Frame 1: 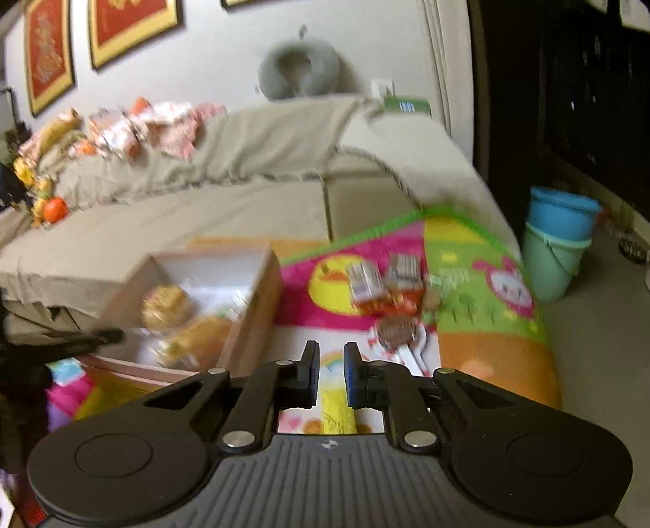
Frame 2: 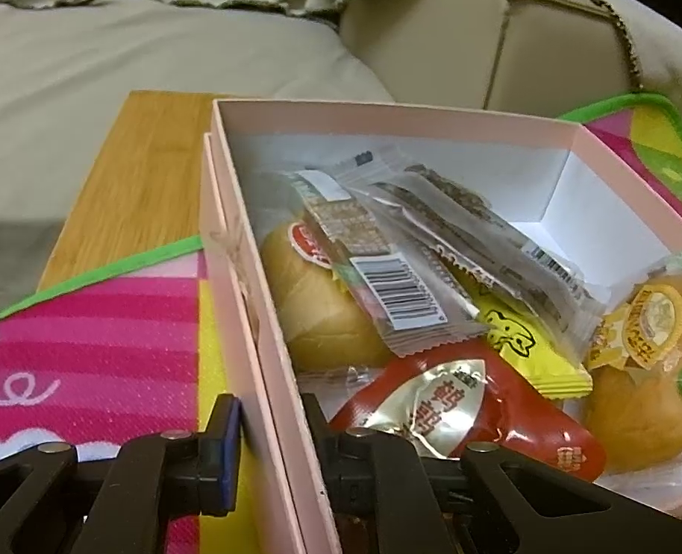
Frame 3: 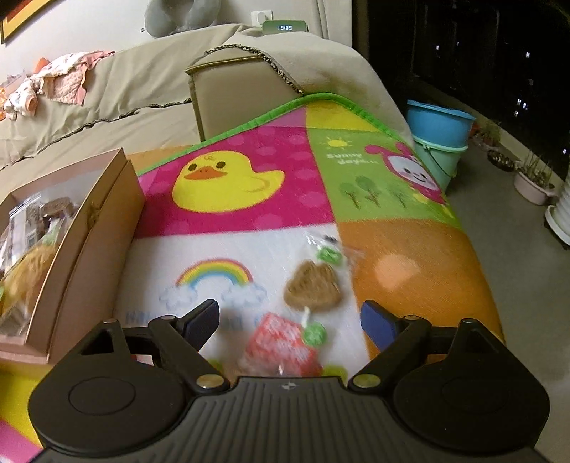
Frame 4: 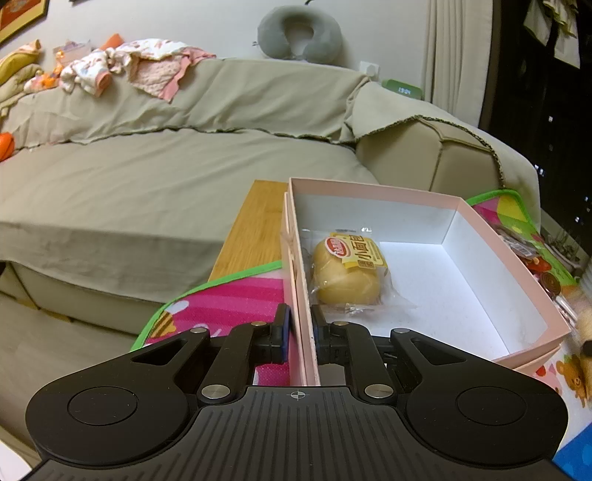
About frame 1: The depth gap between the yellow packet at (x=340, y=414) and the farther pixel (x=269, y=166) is 838 millimetres.
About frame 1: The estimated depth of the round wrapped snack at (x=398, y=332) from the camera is 301 millimetres.
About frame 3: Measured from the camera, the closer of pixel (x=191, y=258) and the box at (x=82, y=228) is the box at (x=82, y=228).
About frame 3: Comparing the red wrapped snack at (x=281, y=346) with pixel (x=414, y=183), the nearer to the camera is the red wrapped snack at (x=281, y=346).
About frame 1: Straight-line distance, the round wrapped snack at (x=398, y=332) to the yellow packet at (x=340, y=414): 107 millimetres.
